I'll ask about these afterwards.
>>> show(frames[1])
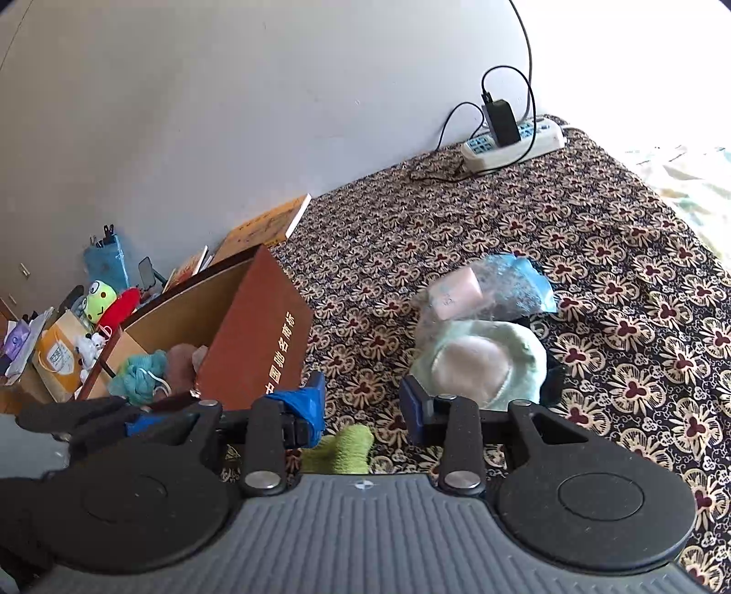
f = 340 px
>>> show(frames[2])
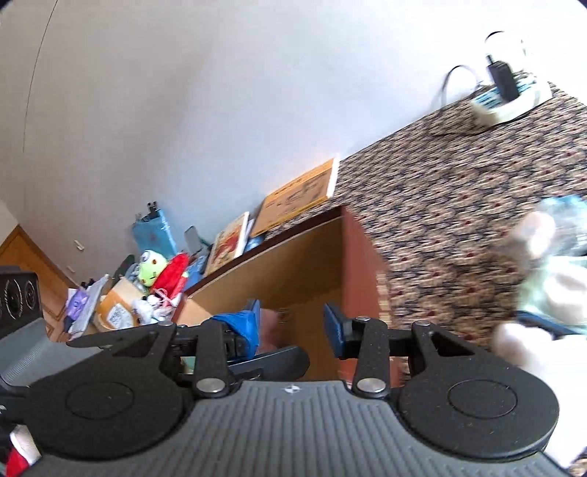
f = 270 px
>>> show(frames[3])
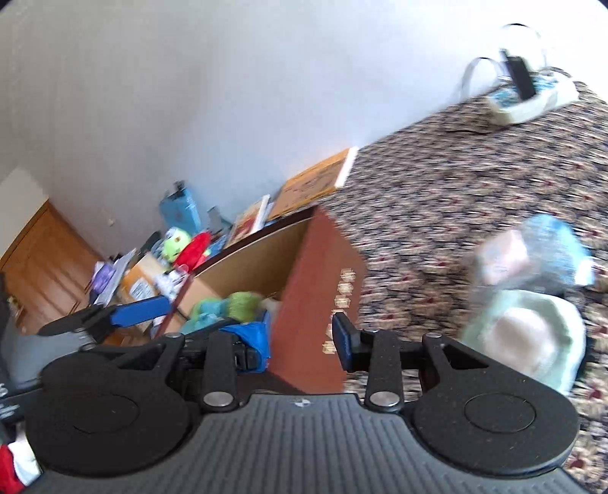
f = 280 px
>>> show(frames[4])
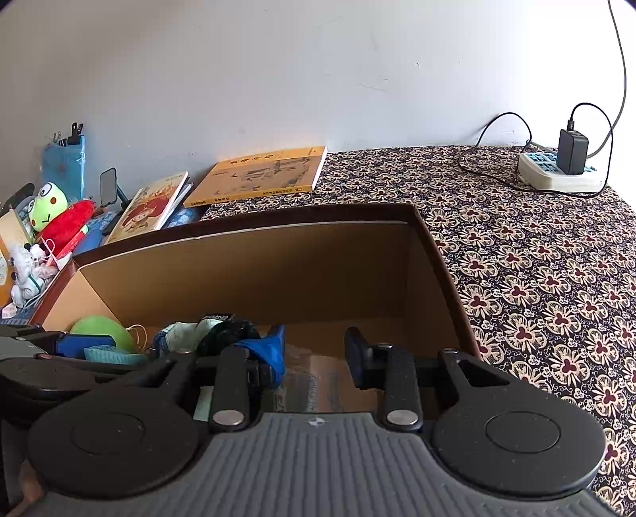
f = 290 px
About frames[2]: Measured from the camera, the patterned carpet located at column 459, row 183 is 351 millimeters away.
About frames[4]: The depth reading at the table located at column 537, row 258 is 270 millimeters.
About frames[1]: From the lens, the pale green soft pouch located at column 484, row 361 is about 219 millimeters away.
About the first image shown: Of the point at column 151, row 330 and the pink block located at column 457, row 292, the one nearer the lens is the pink block located at column 457, row 292.
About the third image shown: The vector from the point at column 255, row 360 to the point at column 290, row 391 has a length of 155 millimeters.
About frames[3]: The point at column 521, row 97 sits 305 millimeters from the camera.
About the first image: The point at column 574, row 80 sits 508 millimeters from the camera.
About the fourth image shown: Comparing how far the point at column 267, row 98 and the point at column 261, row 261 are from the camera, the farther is the point at column 267, row 98.
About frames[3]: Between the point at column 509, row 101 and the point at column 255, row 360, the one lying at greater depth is the point at column 509, row 101.
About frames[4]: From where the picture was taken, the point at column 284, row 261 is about 231 millimeters away.
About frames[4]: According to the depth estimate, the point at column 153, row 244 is 230 millimeters from the camera.
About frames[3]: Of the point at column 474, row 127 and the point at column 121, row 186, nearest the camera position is the point at column 474, row 127.
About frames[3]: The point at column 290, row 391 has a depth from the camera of 226 millimeters.
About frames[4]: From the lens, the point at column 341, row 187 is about 468 millimeters away.
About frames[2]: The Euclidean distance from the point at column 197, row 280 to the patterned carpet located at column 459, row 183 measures 737 millimeters.
